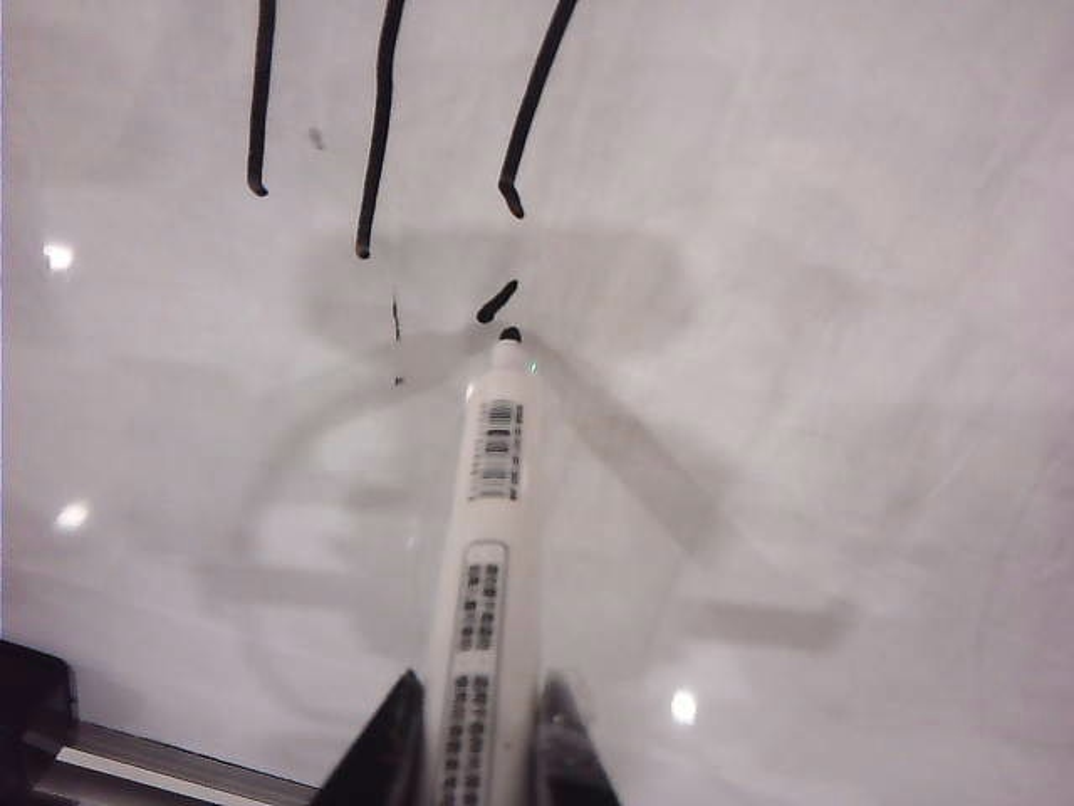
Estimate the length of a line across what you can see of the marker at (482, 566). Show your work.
Actual size ≈ 1.3 cm
Endpoints: (442, 566), (538, 568)
Size in the image = √((538 − 442)² + (568 − 566)²) = 96 px
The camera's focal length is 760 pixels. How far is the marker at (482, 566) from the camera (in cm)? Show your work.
Distance from the camera = focal length × actual size / size in the image = 760 × 1.3 / 96 = 10.3 cm
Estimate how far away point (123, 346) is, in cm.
18.2
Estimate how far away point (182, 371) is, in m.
0.184
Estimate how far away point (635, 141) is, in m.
0.142
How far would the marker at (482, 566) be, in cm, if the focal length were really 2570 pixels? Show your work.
Distance from the camera = focal length × actual size / size in the image = 2570 × 1.3 / 96 = 34.8 cm
